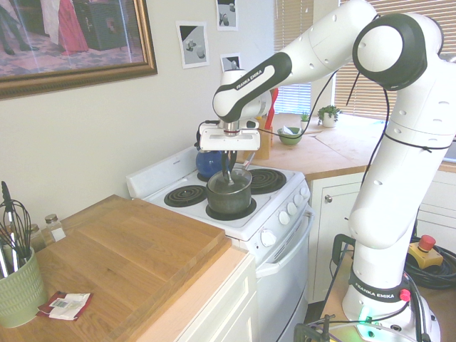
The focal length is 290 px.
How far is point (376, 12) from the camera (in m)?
0.55
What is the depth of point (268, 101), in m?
0.81
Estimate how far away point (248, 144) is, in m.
0.95
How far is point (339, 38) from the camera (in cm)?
56.0
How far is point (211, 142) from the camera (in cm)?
93.0
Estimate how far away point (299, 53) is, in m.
0.62
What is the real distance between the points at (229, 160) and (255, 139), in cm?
11.4
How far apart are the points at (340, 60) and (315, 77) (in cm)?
6.7
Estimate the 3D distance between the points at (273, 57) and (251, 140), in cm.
34.2
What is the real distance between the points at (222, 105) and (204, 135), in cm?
18.8
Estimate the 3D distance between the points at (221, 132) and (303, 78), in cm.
34.2
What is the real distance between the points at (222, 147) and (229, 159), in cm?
6.4
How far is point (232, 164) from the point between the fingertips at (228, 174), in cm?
4.8
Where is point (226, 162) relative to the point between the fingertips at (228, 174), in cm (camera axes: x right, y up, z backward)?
-0.5, 4.1, 3.2
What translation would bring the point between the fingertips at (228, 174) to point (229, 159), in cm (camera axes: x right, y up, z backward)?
0.5, 5.1, 2.1
